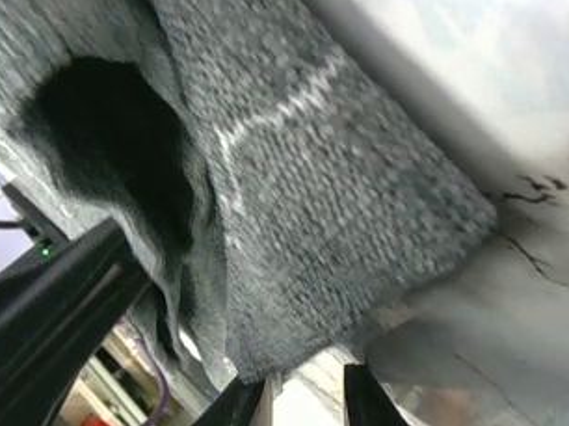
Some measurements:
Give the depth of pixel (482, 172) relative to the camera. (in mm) 65 millimeters or so.
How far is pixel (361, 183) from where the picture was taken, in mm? I'd estimate 69 millimeters.
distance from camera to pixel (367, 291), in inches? It's roughly 3.1 inches from the lens.
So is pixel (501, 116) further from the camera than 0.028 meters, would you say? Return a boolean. true
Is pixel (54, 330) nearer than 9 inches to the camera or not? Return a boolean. true
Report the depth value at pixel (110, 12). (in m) Close to 0.077 meters.
